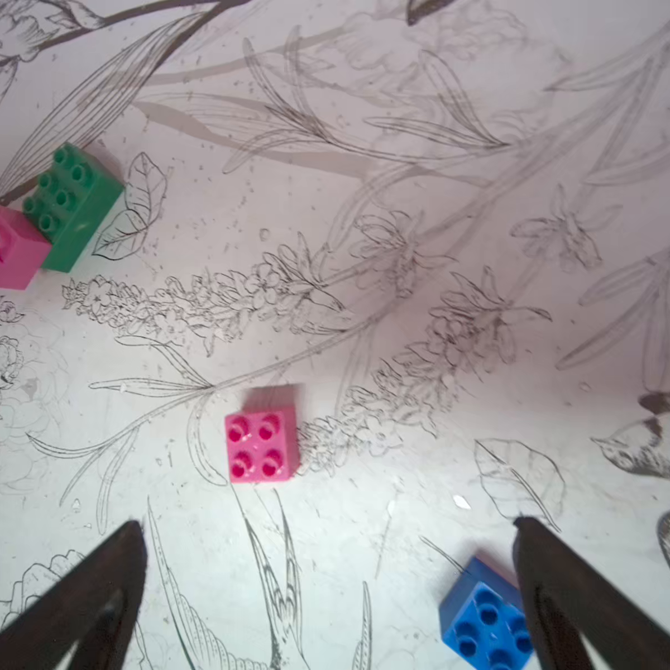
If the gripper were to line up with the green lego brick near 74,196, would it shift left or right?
Left.
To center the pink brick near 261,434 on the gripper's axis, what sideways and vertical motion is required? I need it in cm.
Left 3.4 cm, down 3.8 cm.
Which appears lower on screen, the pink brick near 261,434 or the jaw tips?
The jaw tips.
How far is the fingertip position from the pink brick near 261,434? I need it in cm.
9.5 cm.
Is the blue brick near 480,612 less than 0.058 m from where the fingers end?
No.
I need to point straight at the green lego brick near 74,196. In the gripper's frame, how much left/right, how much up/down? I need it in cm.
Left 14.7 cm, up 5.4 cm.
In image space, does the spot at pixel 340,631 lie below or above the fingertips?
Below.
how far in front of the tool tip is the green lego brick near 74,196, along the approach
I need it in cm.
16.0 cm.
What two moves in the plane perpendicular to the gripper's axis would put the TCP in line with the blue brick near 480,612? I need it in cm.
Right 6.4 cm, down 8.6 cm.
